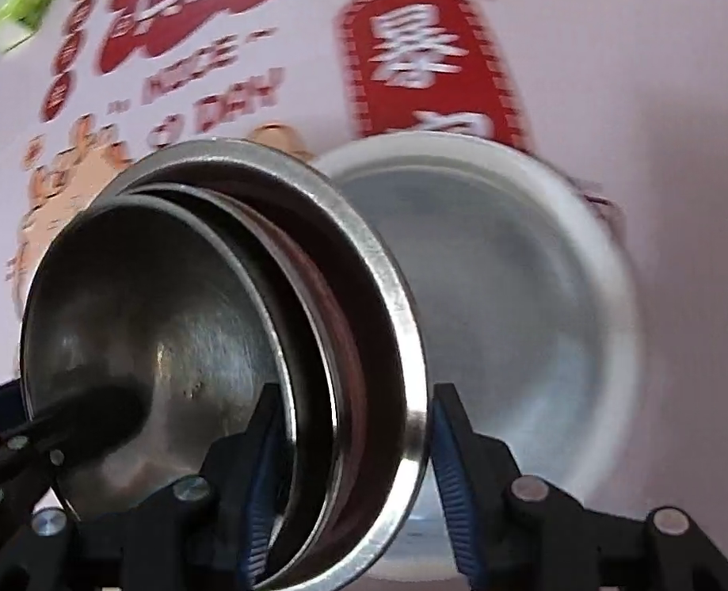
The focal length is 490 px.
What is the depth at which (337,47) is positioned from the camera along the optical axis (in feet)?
0.965

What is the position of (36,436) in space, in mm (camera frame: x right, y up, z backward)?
(-102, -46, -121)

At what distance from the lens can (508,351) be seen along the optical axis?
0.724 ft

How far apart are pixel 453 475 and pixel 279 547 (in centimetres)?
4.7

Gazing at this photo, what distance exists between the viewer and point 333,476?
0.109 metres

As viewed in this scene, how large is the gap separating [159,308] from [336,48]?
0.232 m

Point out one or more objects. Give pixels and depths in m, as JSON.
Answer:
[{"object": "white bowl", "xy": [523, 296], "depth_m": 0.219}]

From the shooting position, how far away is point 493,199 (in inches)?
8.85

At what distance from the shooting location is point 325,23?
0.303 m

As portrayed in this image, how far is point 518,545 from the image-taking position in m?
0.069

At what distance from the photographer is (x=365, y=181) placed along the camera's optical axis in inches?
9.77

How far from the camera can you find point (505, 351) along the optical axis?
0.726 ft

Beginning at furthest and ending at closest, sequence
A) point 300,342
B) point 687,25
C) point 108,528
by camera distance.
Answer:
point 687,25 > point 300,342 > point 108,528

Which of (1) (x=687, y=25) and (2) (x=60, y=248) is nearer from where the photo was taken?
(2) (x=60, y=248)

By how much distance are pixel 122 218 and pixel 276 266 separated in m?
0.058

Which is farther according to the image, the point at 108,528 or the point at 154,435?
the point at 154,435

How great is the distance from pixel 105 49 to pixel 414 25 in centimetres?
33.3

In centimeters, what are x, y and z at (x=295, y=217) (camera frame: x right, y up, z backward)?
(-1.8, 2.1, -12.6)
